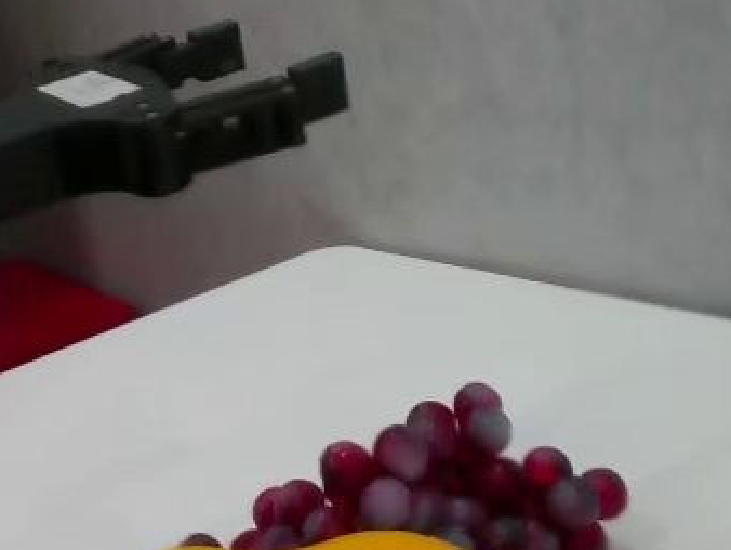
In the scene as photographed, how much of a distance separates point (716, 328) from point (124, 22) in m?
0.483

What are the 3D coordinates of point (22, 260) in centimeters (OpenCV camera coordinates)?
(-32.2, -1.3, 121.4)

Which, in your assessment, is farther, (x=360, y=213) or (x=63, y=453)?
(x=360, y=213)

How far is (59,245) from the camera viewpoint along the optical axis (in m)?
1.109

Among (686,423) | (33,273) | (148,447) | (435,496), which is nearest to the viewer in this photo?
(435,496)

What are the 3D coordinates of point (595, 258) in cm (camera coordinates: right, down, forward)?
(11.3, -0.8, 65.9)

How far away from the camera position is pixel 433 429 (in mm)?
426

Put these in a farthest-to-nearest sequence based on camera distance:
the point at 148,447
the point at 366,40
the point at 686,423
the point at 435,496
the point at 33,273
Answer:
the point at 33,273 > the point at 366,40 > the point at 148,447 > the point at 686,423 > the point at 435,496

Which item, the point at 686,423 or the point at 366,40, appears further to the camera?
the point at 366,40

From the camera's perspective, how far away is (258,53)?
0.800m

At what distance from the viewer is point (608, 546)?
1.543 ft

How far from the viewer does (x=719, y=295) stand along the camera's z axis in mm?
614

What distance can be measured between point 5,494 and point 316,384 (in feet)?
0.500

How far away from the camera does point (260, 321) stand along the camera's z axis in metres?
0.722

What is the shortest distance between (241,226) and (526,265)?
0.254 metres

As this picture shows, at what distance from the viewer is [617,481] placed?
18.06 inches

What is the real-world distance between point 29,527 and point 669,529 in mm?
262

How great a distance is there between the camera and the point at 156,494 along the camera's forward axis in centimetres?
55.9

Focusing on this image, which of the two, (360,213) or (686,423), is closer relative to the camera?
(686,423)

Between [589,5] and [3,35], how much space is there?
0.605m

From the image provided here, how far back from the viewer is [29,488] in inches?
23.22

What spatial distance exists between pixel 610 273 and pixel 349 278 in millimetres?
166

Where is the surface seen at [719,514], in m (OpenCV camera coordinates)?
(0.123, 0.083, 0.479)
